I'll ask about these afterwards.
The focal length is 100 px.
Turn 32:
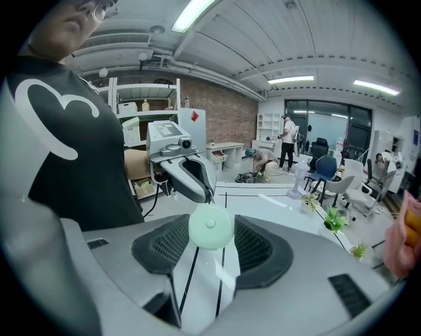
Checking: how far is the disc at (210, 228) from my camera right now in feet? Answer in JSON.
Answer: {"result_ft": 0.3}
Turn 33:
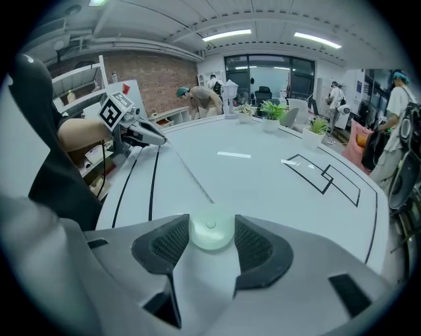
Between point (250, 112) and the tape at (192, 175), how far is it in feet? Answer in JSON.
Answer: {"result_ft": 1.1}
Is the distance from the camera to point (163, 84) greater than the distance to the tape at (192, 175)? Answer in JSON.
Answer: {"result": true}
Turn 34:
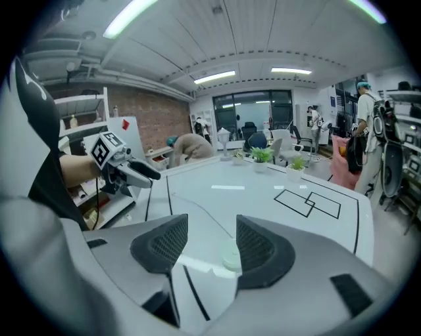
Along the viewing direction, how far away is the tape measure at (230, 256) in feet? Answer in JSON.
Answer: {"result_ft": 0.4}
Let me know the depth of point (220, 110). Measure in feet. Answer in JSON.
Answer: {"result_ft": 14.3}
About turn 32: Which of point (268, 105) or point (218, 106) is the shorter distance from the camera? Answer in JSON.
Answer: {"result": "point (218, 106)"}
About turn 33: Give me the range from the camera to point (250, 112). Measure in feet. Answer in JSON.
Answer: {"result_ft": 1.1}
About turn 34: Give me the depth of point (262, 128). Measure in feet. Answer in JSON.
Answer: {"result_ft": 13.3}
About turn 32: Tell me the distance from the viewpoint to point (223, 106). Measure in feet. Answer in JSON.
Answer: {"result_ft": 9.3}
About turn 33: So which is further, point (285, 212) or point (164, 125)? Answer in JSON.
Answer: {"result": "point (164, 125)"}
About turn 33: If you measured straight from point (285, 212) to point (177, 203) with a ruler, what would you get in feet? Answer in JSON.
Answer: {"result_ft": 0.5}
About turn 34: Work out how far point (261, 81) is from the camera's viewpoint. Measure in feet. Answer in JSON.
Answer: {"result_ft": 10.1}
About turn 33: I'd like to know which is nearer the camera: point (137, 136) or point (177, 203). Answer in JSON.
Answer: {"result": "point (177, 203)"}
